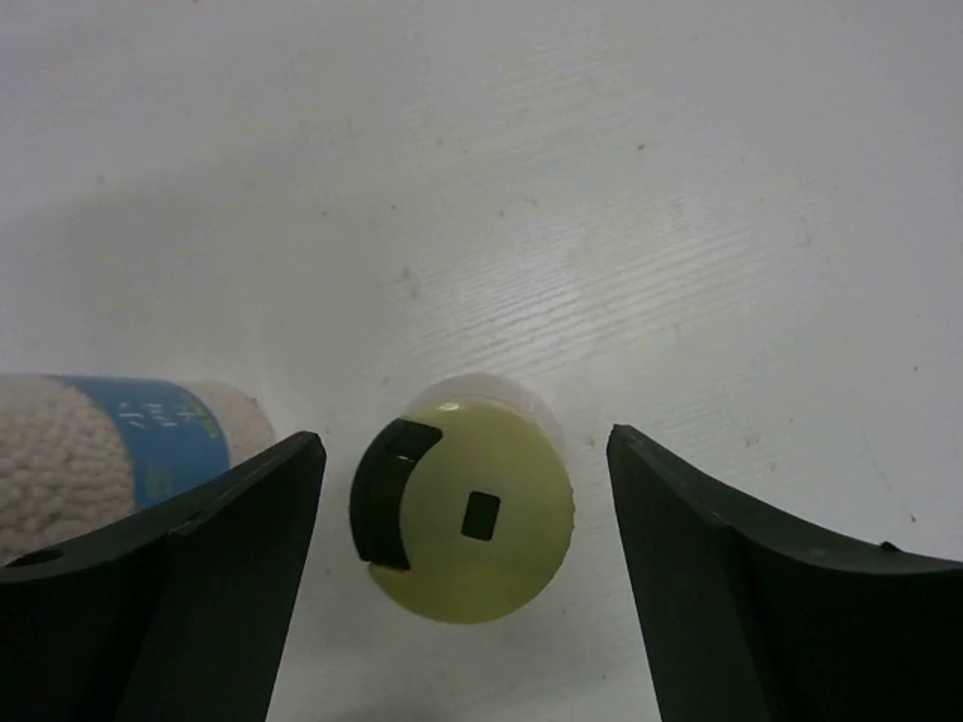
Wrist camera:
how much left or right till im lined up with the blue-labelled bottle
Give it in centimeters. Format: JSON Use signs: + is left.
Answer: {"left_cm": 8.2}
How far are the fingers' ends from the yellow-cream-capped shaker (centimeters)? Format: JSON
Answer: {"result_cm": 3.1}
